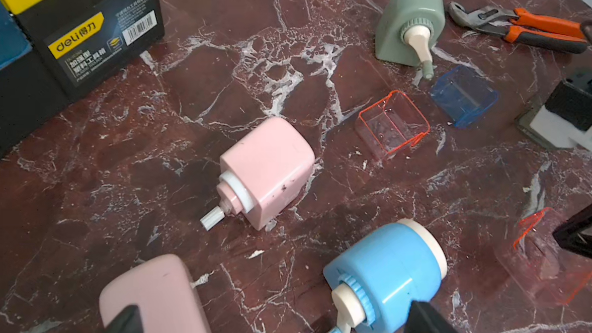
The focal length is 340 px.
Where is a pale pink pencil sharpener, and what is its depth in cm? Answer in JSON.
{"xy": [268, 165], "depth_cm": 26.4}
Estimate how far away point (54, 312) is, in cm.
26.9
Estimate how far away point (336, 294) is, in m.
0.241
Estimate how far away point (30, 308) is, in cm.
26.9
